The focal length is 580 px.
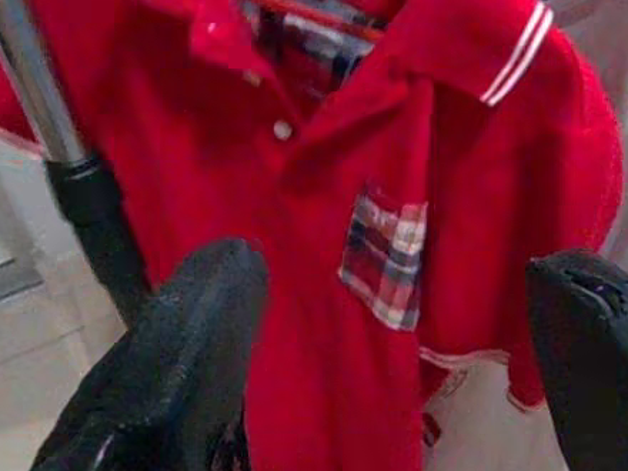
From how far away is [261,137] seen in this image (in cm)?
32.5

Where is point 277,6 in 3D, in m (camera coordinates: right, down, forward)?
(-0.018, -0.118, 0.297)

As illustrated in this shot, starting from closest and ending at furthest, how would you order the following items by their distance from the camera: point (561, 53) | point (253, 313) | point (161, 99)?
point (253, 313) < point (561, 53) < point (161, 99)

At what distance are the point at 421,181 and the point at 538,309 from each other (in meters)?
0.189

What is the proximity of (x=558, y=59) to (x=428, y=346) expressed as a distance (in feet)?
0.614

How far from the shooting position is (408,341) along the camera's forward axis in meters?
0.354

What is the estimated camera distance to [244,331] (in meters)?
0.089

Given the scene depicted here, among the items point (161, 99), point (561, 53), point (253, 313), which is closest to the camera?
point (253, 313)

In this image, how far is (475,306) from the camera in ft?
1.036

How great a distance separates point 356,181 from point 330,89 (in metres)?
0.055

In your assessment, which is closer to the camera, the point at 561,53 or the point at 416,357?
the point at 561,53

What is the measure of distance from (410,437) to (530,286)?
1.125 feet

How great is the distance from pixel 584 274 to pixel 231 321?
0.051 m

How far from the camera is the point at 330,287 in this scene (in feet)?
1.215

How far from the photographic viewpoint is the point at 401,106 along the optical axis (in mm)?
265

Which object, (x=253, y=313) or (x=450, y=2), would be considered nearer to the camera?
(x=253, y=313)

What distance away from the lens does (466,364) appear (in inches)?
13.67

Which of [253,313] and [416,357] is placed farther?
[416,357]

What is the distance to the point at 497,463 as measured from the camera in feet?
1.780

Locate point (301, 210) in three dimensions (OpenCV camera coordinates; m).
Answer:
(-0.006, -0.015, 0.343)

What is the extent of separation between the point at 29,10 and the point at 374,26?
164mm

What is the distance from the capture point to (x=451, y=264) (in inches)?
12.10

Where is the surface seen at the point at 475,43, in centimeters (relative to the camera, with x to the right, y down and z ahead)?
(6.7, -7.9, 23.4)
